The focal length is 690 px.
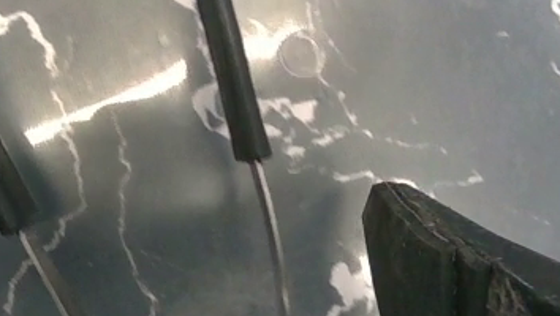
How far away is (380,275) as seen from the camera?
0.466 feet

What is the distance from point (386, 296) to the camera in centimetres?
13.7

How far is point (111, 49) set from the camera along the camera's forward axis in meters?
0.165

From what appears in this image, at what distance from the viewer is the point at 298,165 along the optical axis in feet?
0.578

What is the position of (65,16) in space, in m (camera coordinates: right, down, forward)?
(-0.053, -0.035, 0.163)

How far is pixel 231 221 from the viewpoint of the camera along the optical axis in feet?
0.570

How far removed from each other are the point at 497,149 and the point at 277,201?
0.060 metres

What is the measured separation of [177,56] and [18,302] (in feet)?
0.237

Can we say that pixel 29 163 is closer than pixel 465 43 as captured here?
Yes

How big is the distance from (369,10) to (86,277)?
0.322ft

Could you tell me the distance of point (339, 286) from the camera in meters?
0.180

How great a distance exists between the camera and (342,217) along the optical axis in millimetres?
179

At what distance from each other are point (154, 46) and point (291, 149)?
0.142 ft

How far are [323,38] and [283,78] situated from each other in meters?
0.014

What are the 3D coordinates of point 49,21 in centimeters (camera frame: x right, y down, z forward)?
(-5.7, -3.4, 16.2)

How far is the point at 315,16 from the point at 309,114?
2.5cm

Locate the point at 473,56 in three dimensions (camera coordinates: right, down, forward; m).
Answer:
(0.050, -0.027, 0.184)

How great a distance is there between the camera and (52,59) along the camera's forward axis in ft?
0.534

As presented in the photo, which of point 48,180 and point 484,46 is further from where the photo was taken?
point 484,46

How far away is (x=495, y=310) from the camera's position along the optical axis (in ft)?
0.297
